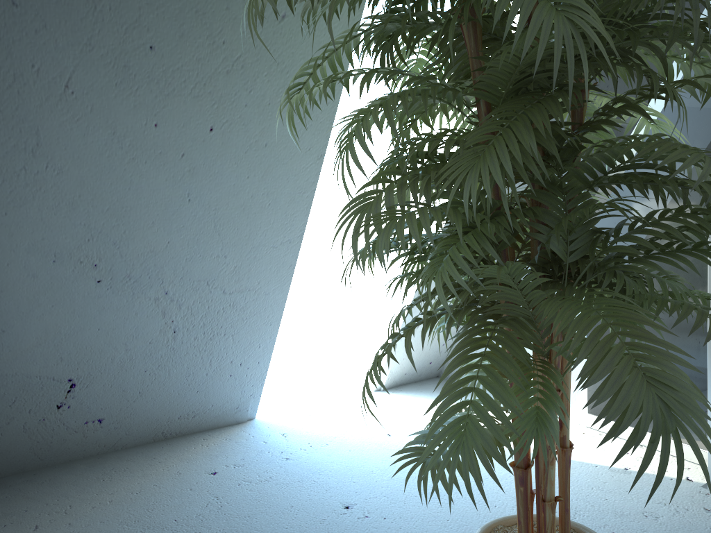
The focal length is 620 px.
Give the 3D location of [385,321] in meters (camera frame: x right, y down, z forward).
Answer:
(0.15, 0.28, 3.10)

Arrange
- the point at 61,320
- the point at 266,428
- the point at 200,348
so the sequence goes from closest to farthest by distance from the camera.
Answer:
the point at 61,320
the point at 200,348
the point at 266,428

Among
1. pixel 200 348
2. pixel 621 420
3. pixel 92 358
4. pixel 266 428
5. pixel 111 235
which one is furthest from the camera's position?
pixel 266 428

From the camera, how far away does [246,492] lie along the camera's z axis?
2170mm

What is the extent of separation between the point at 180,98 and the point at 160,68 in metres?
0.11

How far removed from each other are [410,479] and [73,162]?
4.98ft

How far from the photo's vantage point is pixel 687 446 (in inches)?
87.7

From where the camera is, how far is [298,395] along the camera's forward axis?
3201mm

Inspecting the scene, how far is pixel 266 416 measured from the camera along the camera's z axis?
117 inches

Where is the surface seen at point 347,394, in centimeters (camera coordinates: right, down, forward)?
(-4, 67, 323)

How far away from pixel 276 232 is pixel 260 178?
0.85ft

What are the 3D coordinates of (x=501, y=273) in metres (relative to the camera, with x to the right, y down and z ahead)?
(0.25, 0.01, 1.05)

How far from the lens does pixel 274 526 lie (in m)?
1.93

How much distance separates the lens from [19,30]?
144cm

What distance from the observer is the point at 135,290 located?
82.8 inches

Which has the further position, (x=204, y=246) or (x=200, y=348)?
(x=200, y=348)

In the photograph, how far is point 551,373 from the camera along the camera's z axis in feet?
3.62

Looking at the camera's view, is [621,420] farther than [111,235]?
No

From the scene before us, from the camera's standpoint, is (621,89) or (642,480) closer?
(642,480)

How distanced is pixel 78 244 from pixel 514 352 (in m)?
1.41

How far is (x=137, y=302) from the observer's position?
7.03 ft

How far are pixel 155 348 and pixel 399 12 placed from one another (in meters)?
1.61

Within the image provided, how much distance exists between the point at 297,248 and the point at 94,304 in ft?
2.40
